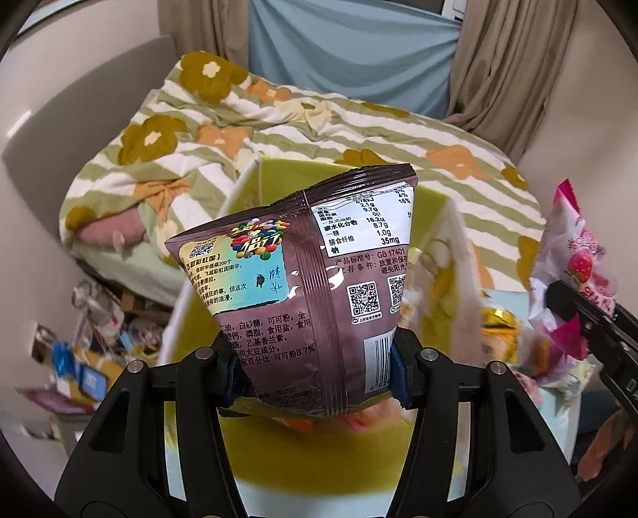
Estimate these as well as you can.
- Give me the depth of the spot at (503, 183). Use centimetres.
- 79.7 centimetres
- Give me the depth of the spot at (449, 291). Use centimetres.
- 23.9 centimetres
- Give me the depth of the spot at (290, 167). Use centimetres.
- 27.6 centimetres
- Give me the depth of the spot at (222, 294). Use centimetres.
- 8.2 centimetres
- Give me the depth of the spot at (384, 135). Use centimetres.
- 86.3 centimetres
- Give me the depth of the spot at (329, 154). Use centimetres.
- 75.6 centimetres
